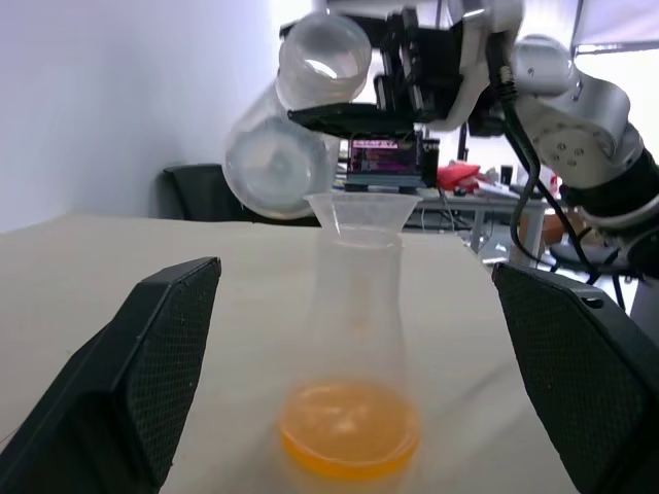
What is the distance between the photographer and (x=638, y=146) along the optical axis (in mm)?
286

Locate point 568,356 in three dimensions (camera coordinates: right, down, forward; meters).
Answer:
(0.044, 0.020, 0.072)

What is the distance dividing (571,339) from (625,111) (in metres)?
0.284

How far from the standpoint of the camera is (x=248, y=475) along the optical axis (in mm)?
209

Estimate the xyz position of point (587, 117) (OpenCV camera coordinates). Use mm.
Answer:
(176, -88, 270)

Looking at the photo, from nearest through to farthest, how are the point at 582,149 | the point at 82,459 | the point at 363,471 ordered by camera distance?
1. the point at 82,459
2. the point at 363,471
3. the point at 582,149

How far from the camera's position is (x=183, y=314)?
0.076 m

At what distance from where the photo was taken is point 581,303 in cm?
7.1

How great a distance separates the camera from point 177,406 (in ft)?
0.240

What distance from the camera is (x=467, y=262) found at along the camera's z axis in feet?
1.767

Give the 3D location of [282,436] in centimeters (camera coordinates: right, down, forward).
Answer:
(-2.6, 11.0, 23.3)

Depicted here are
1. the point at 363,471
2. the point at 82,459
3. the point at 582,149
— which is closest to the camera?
the point at 82,459

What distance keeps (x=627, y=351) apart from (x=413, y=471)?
18.7 cm

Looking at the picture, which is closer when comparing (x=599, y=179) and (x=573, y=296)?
(x=573, y=296)

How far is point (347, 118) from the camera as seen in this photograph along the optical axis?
0.250m

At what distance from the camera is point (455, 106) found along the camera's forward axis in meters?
0.248

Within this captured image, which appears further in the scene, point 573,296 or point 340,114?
point 340,114

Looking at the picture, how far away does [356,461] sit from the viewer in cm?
21.5

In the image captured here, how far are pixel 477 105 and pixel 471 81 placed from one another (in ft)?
0.074

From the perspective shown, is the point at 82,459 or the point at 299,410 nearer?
the point at 82,459

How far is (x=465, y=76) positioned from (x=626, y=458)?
0.742 ft

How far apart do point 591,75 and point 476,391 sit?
0.778ft

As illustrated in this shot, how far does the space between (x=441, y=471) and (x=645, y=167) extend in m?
0.258
